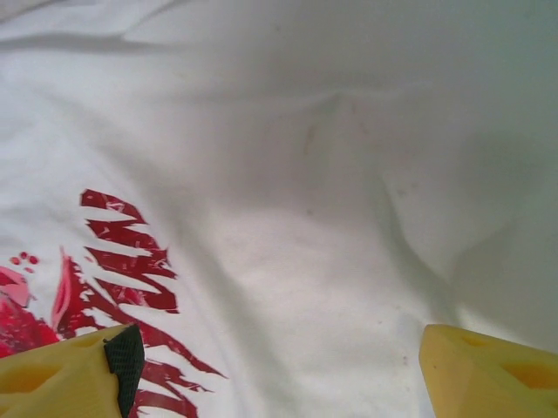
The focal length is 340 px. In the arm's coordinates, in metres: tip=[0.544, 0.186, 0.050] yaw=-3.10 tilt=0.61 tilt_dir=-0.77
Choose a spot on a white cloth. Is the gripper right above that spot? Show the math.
White cloth: at (337, 165)
Where the gripper would land: (320, 308)
Gap right in the picture ~ 0.007 m
Gap up in the picture ~ 0.051 m
Picture right, in the arm's axes = (cos(yaw), sin(yaw)) = (cos(-3.10), sin(-3.10)) = (-0.999, -0.042)
Picture up, in the arm's axes = (-sin(yaw), cos(yaw)) = (0.042, -0.999)
Move = gap right * picture right + gap up * picture up = 0.007 * (-0.999, -0.042) + 0.051 * (0.042, -0.999) = (-0.005, -0.051) m
Target = tip + move = (0.544, 0.186) + (-0.005, -0.051) = (0.539, 0.135) m
Length of the move = sqrt((-0.005)**2 + (-0.051)**2) = 0.051 m
Lined up (within 0.02 m)? 0.051 >= 0.02, so no
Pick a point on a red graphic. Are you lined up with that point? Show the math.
Red graphic: at (23, 333)
Where the gripper would land: (320, 308)
Gap right in the picture ~ -0.172 m
Gap up in the picture ~ -0.035 m
Picture right, in the arm's axes = (cos(yaw), sin(yaw)) = (cos(-3.10), sin(-3.10)) = (-0.999, -0.042)
Picture up, in the arm's axes = (-sin(yaw), cos(yaw)) = (0.042, -0.999)
Move = gap right * picture right + gap up * picture up = -0.172 * (-0.999, -0.042) + (-0.035) * (0.042, -0.999) = (0.170, 0.042) m
Target = tip + move = (0.544, 0.186) + (0.170, 0.042) = (0.714, 0.228) m
Length of the move = sqrt(0.170**2 + 0.042**2) = 0.175 m
Lined up (within 0.02 m)? 0.175 >= 0.02, so no
